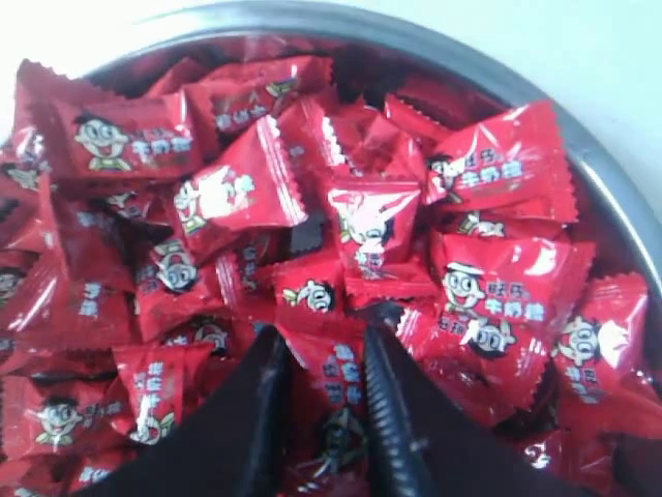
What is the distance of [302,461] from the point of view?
0.10m

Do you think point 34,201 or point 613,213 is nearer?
point 613,213

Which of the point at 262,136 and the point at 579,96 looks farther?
the point at 579,96

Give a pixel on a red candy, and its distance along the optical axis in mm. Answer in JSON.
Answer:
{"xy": [330, 399], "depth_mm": 97}

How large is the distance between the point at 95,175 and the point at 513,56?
0.416 feet

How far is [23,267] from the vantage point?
0.518 feet

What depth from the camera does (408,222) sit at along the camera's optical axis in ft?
0.43

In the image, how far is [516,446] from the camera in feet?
0.48

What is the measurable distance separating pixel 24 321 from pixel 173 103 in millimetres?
76

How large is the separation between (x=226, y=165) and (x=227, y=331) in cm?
6.3

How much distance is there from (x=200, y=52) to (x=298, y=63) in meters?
0.03

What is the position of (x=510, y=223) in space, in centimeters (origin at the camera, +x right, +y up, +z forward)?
(4.9, 0.1, 13.9)

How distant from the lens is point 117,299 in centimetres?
15.6

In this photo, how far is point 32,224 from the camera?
160 millimetres

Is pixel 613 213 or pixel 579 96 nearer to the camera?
pixel 613 213

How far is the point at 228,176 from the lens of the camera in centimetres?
13.5

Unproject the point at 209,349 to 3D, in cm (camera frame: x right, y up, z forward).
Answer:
(-3.9, -3.9, 16.4)

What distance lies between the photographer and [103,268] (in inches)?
5.50
